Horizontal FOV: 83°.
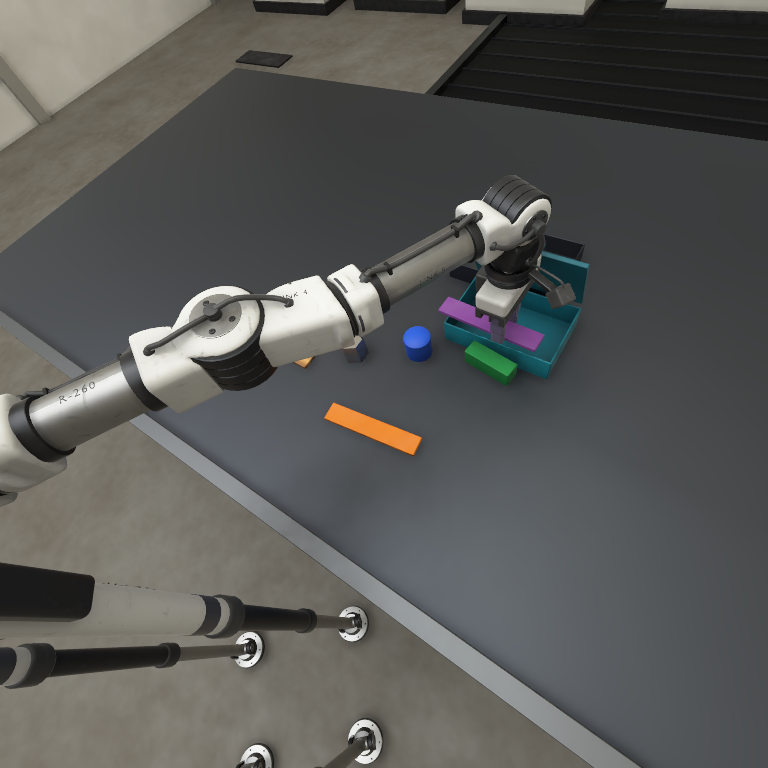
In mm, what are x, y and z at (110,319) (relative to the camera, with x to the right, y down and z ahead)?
(-655, -155, 1031)

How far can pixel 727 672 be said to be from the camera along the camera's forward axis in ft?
1.674

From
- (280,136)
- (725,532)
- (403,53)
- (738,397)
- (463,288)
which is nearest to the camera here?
(725,532)

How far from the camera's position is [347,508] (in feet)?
2.275

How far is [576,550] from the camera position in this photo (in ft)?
1.981

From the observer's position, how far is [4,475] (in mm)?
397

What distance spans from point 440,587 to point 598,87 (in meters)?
2.943

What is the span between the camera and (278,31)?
12.388ft

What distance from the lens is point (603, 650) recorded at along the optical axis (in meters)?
0.542

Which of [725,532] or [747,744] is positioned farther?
[725,532]

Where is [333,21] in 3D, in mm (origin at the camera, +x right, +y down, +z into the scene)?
(-431, -3091, 3669)

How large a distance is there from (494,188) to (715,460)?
50.9 cm

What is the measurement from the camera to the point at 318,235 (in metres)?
1.048

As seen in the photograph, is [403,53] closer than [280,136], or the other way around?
[280,136]

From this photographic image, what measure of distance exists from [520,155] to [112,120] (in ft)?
12.550

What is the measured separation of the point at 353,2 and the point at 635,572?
4.884m

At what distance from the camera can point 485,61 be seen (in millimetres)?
2831

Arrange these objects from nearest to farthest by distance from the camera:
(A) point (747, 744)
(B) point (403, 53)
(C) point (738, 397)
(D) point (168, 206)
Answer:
(A) point (747, 744), (C) point (738, 397), (D) point (168, 206), (B) point (403, 53)

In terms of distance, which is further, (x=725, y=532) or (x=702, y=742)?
(x=725, y=532)

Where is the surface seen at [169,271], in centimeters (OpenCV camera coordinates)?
(-54.0, -28.3, 108.3)

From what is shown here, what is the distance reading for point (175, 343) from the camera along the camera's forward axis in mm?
420

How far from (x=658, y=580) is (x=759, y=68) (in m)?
3.056

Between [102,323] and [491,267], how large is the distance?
0.933 meters
